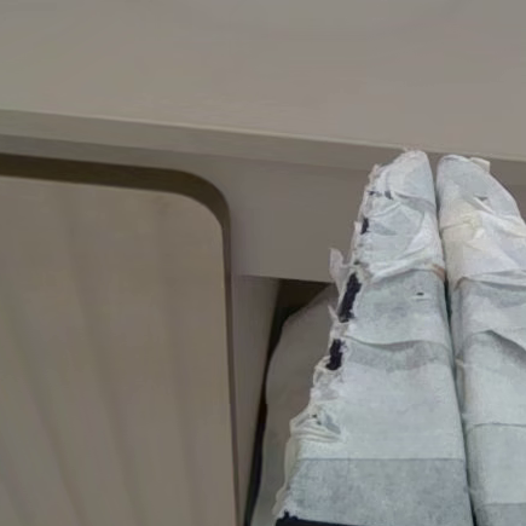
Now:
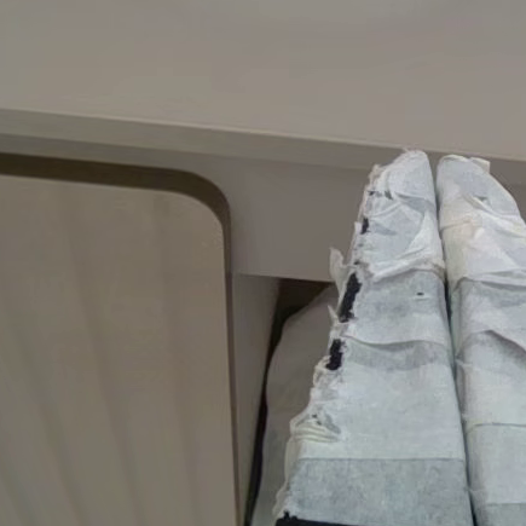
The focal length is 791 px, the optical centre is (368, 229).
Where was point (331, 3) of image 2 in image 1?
[331, 2]
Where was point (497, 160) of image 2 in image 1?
[497, 160]
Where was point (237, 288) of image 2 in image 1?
[236, 288]
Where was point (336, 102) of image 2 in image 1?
[336, 102]
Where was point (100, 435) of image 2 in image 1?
[100, 436]
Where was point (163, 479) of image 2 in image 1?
[163, 480]
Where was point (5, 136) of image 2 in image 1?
[3, 136]
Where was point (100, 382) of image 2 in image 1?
[100, 383]
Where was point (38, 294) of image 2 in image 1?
[36, 295]
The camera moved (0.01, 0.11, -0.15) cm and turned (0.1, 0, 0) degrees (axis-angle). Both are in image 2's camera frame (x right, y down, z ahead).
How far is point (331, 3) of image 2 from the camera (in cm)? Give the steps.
Same point in image 1: (331, 2)
Lens distortion: small
Without the rotation = (331, 2) rotated by (-0.1, 0, 0) degrees = (331, 3)
Shift in x = 331 - 331 = 0 px, too small to triangulate
Estimated depth ~ 43.3 cm
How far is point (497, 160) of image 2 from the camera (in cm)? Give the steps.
Same point in image 1: (497, 160)
Lens distortion: small
Without the rotation = (497, 160) rotated by (-0.1, 0, 0) degrees = (497, 161)
Shift in y = 161 - 160 = 1 px, too small to triangulate
Estimated depth ~ 35.0 cm
